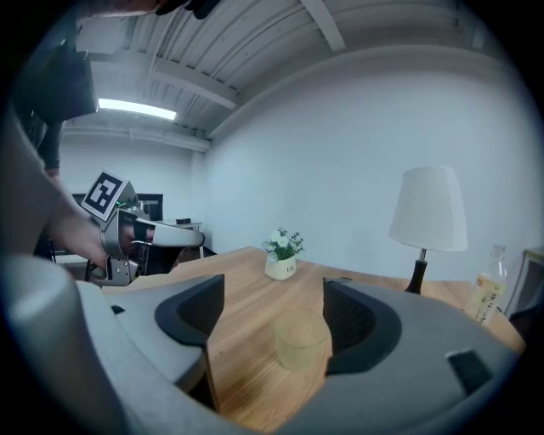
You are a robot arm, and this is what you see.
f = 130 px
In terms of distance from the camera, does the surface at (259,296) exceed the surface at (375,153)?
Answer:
no
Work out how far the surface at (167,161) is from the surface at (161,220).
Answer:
3.8 feet
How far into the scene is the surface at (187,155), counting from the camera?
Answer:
7.4 feet
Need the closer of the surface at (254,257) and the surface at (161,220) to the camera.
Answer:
the surface at (254,257)
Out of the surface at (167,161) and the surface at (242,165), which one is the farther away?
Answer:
the surface at (167,161)
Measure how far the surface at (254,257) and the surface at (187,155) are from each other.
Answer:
9.1 feet
